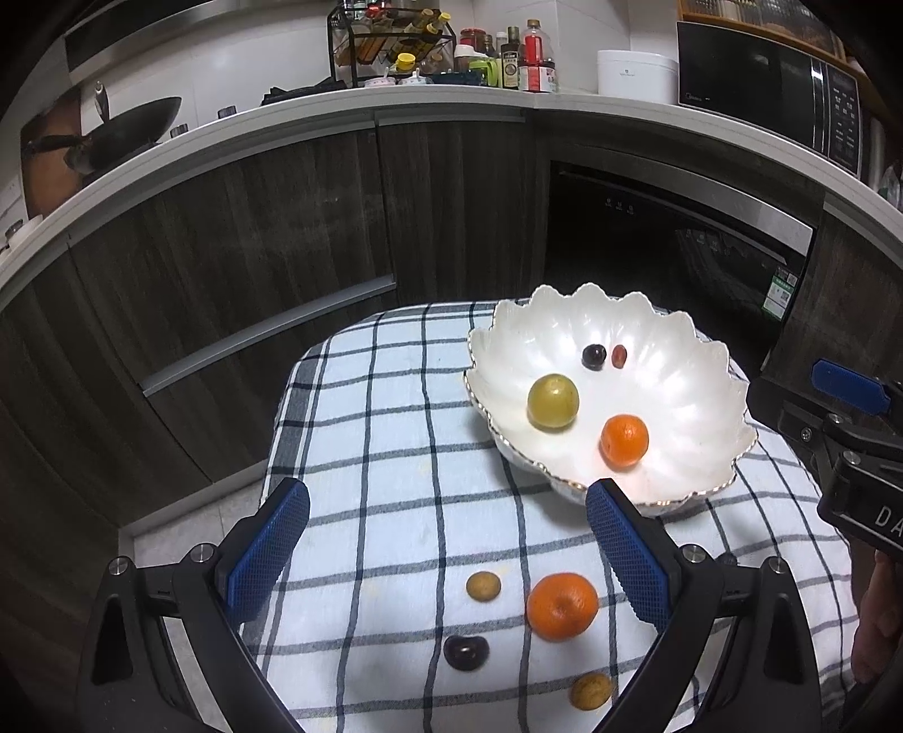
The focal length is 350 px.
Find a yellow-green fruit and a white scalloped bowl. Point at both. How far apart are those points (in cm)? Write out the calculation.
Yellow-green fruit: at (553, 402), depth ~ 29.0 cm
White scalloped bowl: at (700, 361), depth ~ 30.9 cm
Gap across the image ~ 19.2 cm
Depth gap = 30.9 - 29.0 = 1.9 cm
Distance = sqrt(gap across the image**2 + depth gap**2) = sqrt(19.2**2 + 1.9**2) = 19.3 cm
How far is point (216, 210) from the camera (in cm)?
42.3
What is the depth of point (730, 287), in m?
0.447
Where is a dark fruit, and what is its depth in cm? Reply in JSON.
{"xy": [466, 653], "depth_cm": 16.3}
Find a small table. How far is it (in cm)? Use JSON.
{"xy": [362, 429], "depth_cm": 32.6}
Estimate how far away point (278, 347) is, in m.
0.636
